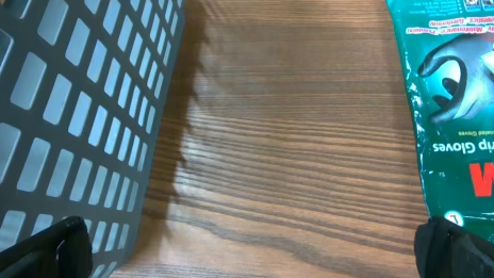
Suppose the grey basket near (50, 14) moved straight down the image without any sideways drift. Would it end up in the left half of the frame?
yes
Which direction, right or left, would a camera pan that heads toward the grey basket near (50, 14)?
left
